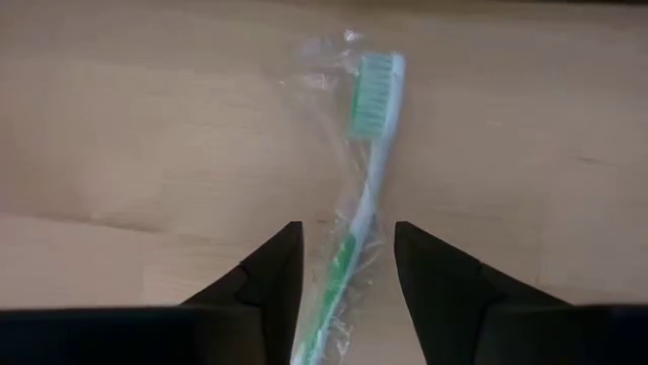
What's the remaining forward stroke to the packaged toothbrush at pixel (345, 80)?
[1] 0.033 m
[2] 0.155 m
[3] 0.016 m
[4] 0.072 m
1
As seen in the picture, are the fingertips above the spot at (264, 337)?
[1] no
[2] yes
2
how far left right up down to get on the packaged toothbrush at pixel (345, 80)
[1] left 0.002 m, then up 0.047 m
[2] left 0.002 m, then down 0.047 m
1
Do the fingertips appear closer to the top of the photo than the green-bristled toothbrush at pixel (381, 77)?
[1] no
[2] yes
1
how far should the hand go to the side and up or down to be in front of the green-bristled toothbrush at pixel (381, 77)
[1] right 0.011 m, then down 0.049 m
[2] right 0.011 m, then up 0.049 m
2
